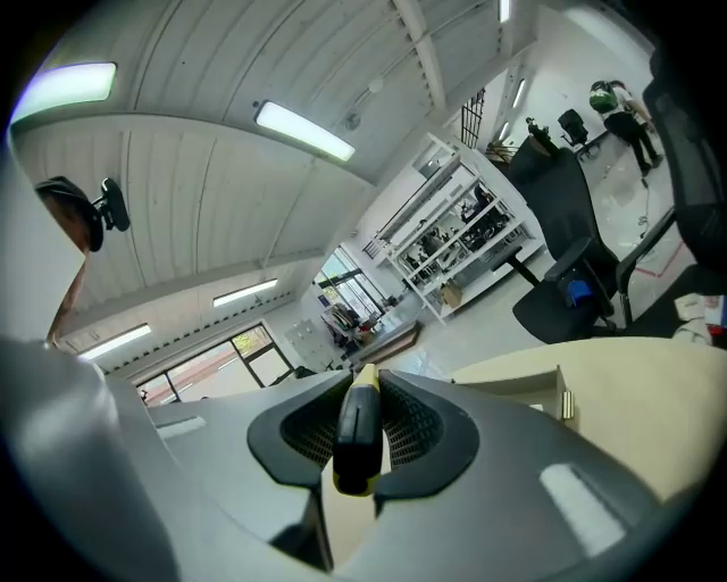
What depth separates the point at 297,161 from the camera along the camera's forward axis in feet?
5.592

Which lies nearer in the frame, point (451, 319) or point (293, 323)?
point (451, 319)

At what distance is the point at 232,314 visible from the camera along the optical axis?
3455 millimetres

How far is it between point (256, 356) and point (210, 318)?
144.5 cm

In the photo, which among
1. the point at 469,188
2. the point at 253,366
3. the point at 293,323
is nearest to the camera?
the point at 469,188

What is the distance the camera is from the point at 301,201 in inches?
92.67

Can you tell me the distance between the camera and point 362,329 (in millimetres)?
5492

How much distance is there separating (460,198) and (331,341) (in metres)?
4.717

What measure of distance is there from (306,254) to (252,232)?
4.947 ft

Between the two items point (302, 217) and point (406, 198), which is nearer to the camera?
point (302, 217)

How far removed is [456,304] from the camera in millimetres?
2443

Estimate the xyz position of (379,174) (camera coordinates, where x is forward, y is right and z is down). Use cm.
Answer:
(290.3, 29.0, -217.2)

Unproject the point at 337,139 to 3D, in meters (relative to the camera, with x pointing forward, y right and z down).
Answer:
(1.402, -0.272, -1.514)

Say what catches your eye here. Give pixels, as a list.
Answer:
- knife (360, 426)

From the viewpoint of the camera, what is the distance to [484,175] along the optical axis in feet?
6.713

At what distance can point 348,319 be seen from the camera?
542.6 cm

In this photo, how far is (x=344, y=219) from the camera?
3556 mm

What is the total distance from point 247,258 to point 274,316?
235.6 centimetres
